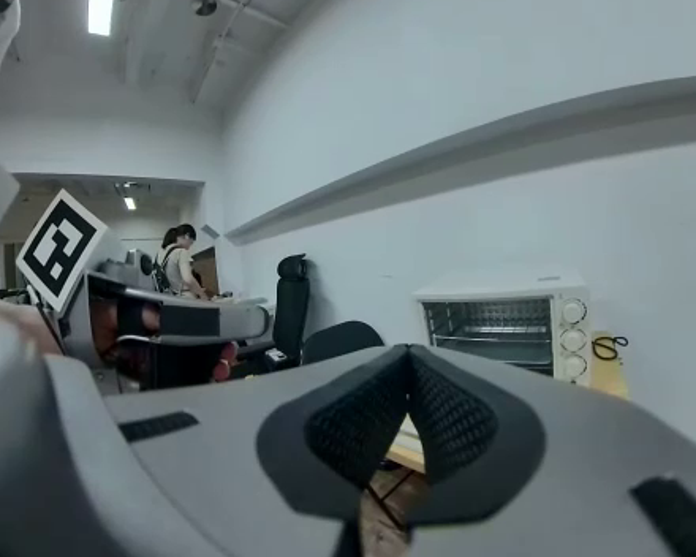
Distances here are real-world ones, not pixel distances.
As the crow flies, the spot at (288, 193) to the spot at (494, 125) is 1253 mm.
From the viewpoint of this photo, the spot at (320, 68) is 1145 mm away.
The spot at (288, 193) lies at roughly 1489 mm from the camera.
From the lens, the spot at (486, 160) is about 719 mm away.
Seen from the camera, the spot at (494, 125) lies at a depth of 571 mm.
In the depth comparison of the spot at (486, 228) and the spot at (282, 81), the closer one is the spot at (486, 228).
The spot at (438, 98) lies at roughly 665 mm from the camera.
